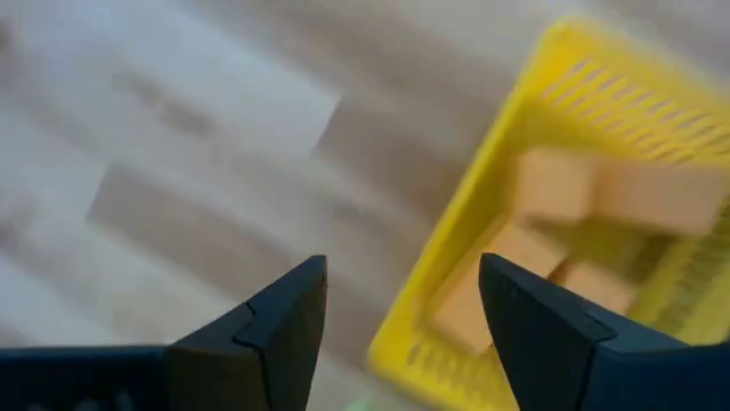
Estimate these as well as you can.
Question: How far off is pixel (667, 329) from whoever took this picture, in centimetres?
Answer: Approx. 16.4 centimetres.

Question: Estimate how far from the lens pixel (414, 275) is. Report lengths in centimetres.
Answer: Approx. 15.0 centimetres.

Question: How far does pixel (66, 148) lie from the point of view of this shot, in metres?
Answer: Approx. 0.218 metres.

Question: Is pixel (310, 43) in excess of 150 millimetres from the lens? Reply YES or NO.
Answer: YES.

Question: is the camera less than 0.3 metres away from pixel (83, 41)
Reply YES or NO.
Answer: YES.

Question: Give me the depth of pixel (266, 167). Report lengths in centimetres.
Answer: Approx. 21.0 centimetres.

